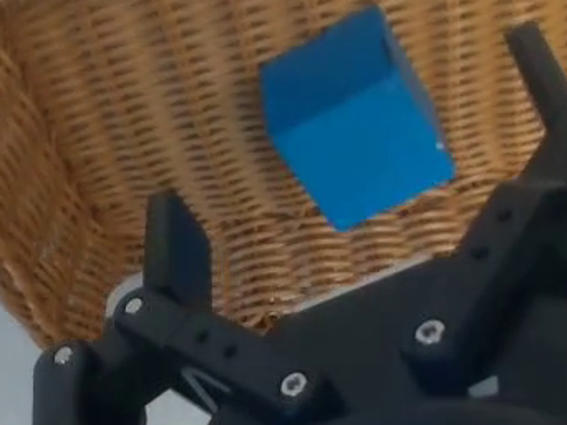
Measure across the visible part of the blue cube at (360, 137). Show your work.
Real size ≈ 6.9 cm
Endpoints: (307, 41), (398, 205)
Size in pixels = sqrt((398 - 307)^2 + (205 - 41)^2) = 188 px
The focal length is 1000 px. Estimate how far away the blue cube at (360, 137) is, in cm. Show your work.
Distance from the camera = focal length * real size / size in pixels = 1000 * 6.9 / 188 = 36.7 cm
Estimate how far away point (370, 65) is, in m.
0.344
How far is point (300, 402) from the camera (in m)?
0.136
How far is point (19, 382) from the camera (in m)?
0.525
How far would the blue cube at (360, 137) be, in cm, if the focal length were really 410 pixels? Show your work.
Distance from the camera = focal length * real size / size in pixels = 410 * 6.9 / 188 = 15.0 cm
